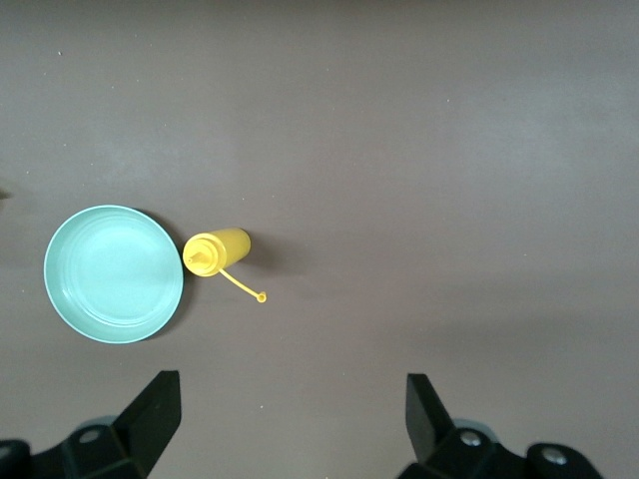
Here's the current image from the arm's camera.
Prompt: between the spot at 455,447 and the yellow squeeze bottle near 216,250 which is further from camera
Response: The yellow squeeze bottle near 216,250

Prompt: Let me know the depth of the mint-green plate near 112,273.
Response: ~561mm

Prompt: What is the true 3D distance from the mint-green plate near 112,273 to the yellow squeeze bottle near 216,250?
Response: ~247mm

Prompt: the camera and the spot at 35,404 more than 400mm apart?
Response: Yes

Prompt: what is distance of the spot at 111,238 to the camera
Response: ~555mm

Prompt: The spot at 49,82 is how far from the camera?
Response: ~541mm

